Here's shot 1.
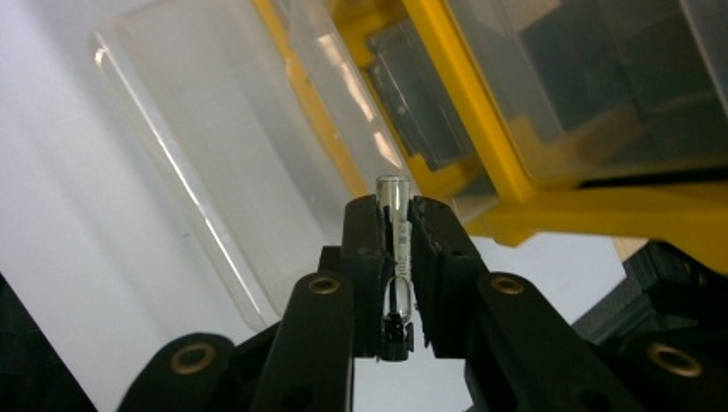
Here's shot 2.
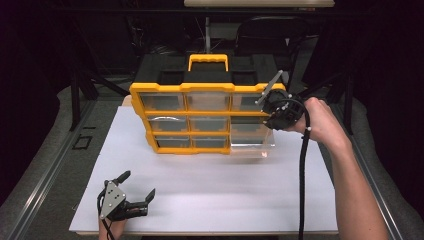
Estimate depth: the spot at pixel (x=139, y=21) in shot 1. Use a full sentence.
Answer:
The spot at pixel (x=139, y=21) in shot 1 lies at roughly 299 mm from the camera.
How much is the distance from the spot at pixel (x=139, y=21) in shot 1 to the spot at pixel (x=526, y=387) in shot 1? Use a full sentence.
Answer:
The distance of the spot at pixel (x=139, y=21) in shot 1 from the spot at pixel (x=526, y=387) in shot 1 is about 365 mm.
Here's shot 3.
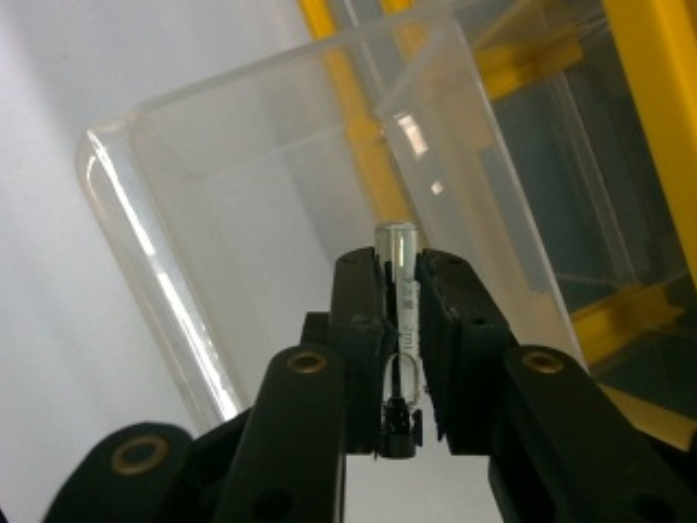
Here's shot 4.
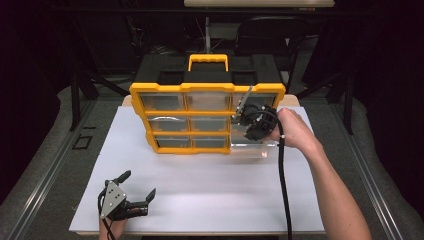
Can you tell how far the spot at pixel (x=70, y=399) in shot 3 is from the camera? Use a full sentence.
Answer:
Seen from the camera, the spot at pixel (x=70, y=399) in shot 3 lies at a depth of 263 mm.
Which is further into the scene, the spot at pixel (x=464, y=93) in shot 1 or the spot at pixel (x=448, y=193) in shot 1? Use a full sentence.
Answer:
Of the spot at pixel (x=464, y=93) in shot 1 and the spot at pixel (x=448, y=193) in shot 1, the one with the larger depth is the spot at pixel (x=448, y=193) in shot 1.
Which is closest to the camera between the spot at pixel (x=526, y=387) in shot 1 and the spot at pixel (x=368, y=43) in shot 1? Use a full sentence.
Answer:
Looking at the spot at pixel (x=526, y=387) in shot 1 and the spot at pixel (x=368, y=43) in shot 1, the camera sits closer to the spot at pixel (x=526, y=387) in shot 1.
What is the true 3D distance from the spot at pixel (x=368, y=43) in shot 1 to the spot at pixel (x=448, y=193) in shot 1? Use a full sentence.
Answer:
As the crow flies, the spot at pixel (x=368, y=43) in shot 1 to the spot at pixel (x=448, y=193) in shot 1 is 105 mm.
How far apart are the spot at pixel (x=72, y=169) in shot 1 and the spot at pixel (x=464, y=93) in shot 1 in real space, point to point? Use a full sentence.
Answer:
Measured in 3D, the distance from the spot at pixel (x=72, y=169) in shot 1 to the spot at pixel (x=464, y=93) in shot 1 is 300 mm.
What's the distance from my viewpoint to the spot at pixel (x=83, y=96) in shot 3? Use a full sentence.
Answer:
From where the picture was taken, the spot at pixel (x=83, y=96) in shot 3 is about 262 mm away.
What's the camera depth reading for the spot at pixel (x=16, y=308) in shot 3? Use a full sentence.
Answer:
In camera coordinates, the spot at pixel (x=16, y=308) in shot 3 has a depth of 258 mm.
